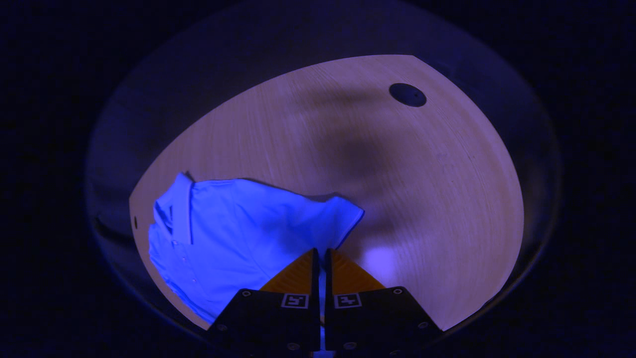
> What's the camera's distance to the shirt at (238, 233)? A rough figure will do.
6in
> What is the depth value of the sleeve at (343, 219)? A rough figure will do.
5in
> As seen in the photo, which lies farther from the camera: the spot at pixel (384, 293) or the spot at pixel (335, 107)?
the spot at pixel (335, 107)
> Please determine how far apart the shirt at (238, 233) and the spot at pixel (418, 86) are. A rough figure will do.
13in
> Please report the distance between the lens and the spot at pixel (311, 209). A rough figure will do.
6in
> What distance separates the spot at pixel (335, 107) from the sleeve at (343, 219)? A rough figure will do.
6in
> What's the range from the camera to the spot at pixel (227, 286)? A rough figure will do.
5in
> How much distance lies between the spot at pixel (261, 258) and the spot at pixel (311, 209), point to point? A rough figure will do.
3in
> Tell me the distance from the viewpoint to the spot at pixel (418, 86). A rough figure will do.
6in
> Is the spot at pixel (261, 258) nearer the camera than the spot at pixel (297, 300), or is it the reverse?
the spot at pixel (297, 300)
